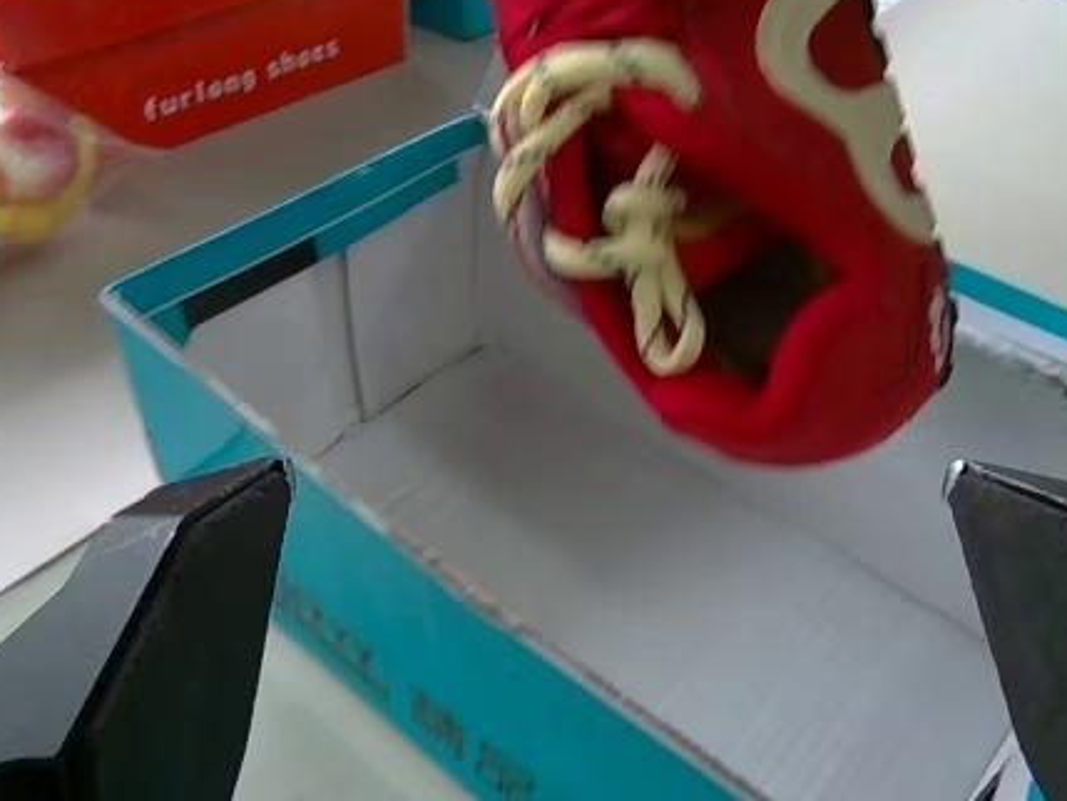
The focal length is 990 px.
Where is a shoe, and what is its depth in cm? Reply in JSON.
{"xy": [700, 130], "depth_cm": 14.6}
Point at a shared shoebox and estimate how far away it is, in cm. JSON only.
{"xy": [705, 667], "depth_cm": 24.2}
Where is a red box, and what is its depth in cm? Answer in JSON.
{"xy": [175, 43], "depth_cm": 36.5}
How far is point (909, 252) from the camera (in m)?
0.149
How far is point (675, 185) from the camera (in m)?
0.154
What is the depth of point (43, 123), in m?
0.309
